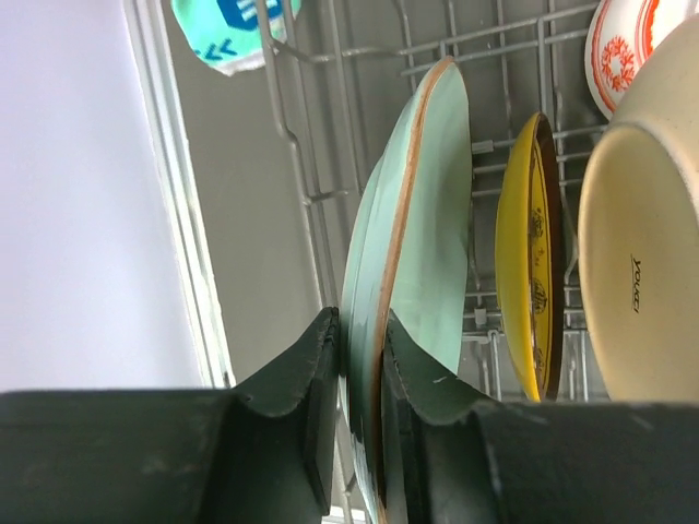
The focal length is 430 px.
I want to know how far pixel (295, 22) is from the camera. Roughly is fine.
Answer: 30 cm.
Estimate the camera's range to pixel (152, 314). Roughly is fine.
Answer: 40 cm.
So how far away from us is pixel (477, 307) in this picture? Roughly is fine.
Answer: 31 cm.
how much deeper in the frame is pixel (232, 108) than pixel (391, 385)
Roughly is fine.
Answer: 25 cm.
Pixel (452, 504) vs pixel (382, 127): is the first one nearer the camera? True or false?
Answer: True.
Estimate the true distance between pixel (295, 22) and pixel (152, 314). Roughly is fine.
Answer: 28 cm.
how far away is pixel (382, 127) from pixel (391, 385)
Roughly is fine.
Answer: 25 cm.
